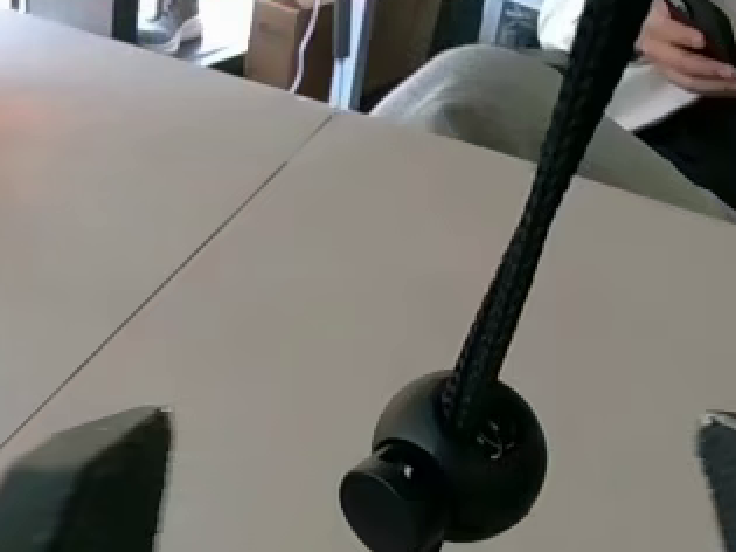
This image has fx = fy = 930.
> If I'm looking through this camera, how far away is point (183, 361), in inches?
13.3 in from the camera.
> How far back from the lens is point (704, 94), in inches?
Roughly 34.9 in.
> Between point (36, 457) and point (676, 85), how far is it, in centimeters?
Best guess: 88.4 cm.
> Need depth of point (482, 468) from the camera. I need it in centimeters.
It's roughly 11.1 cm from the lens.
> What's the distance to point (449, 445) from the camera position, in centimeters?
I'd say 11.0 cm.
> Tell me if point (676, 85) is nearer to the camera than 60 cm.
No.
